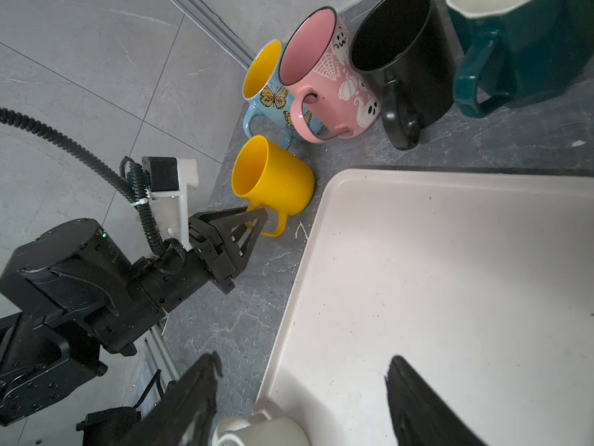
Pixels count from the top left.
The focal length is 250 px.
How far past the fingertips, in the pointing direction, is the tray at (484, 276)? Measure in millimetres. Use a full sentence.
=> The remaining forward travel before the fingers are even with the tray at (484, 276) is 103 mm.
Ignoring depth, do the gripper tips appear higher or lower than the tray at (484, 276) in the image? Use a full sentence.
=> The gripper tips are lower in the image.
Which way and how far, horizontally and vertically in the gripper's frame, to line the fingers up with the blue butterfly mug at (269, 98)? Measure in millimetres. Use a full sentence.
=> Aligning the claw with the blue butterfly mug at (269, 98) in the gripper's frame takes 39 mm to the left and 76 mm up.
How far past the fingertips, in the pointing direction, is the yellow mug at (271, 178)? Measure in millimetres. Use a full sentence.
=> The remaining forward travel before the fingers are even with the yellow mug at (271, 178) is 242 mm.
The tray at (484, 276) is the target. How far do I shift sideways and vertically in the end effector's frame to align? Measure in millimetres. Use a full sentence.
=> Aligning the claw with the tray at (484, 276) in gripper coordinates takes 154 mm to the right and 42 mm down.
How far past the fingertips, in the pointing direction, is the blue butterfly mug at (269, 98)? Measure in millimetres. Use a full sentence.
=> The remaining forward travel before the fingers are even with the blue butterfly mug at (269, 98) is 315 mm.
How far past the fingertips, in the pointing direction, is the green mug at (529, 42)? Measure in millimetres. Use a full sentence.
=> The remaining forward travel before the fingers are even with the green mug at (529, 42) is 124 mm.
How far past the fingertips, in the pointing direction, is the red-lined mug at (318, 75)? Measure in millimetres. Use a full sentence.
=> The remaining forward travel before the fingers are even with the red-lined mug at (318, 75) is 236 mm.
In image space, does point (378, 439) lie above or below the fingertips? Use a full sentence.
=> Point (378, 439) appears below the fingertips in the image.
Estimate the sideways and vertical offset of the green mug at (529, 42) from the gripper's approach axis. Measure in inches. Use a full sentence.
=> In the gripper frame, pointing the fingers straight at the green mug at (529, 42) calls for a shift of 5.7 in to the right and 4.4 in up.
